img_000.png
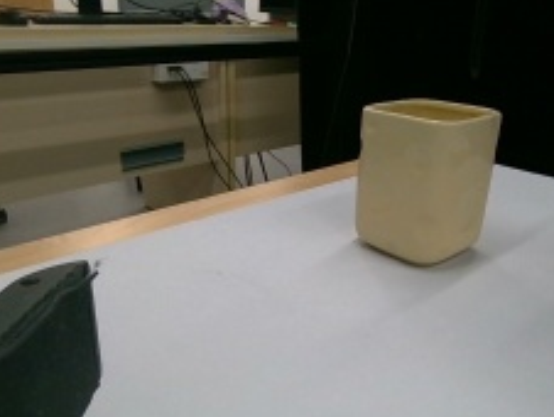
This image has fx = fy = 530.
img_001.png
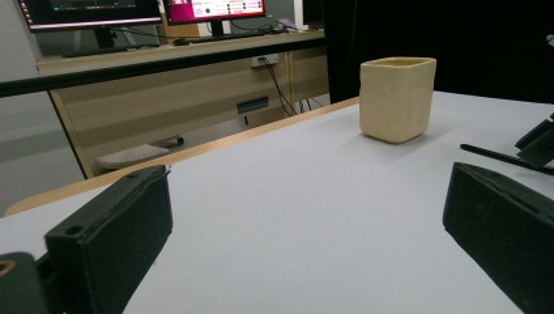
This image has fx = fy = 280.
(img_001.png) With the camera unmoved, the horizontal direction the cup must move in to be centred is left.
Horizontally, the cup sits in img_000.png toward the right.
